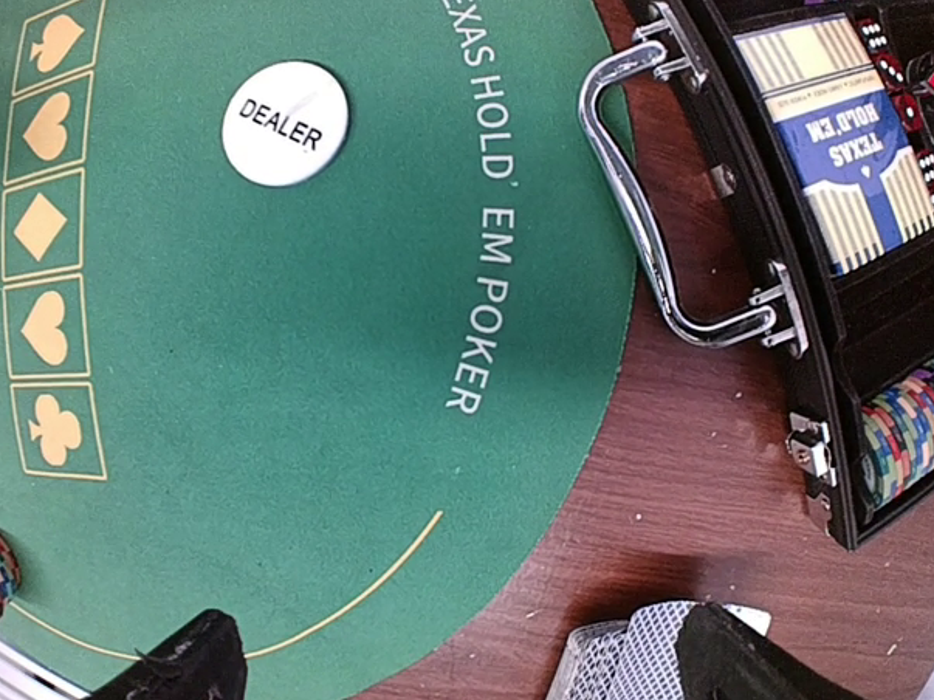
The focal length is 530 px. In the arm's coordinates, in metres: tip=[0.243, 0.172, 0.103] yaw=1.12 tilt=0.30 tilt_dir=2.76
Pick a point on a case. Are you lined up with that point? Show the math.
Case: at (820, 256)
Spot straight below the gripper: (465, 489)
Gap right in the picture ≈ 0.114 m
Gap up in the picture ≈ 0.082 m
Picture right, in the arm's axes = (cos(yaw), sin(yaw)) = (cos(1.12), sin(1.12)) = (0.436, 0.900)
Picture up, in the arm's axes = (-sin(yaw), cos(yaw)) = (-0.900, 0.436)
Move = gap right · picture right + gap up · picture up = 0.114 · (0.436, 0.900) + 0.082 · (-0.900, 0.436) = (-0.024, 0.138) m
Goal = tip + move = (0.243, 0.172) + (-0.024, 0.138) = (0.219, 0.310) m
Distance to move = √((-0.024)² + 0.138²) = 0.140 m
Lined up (within 0.02 m)? 0.140 ≥ 0.02, so no
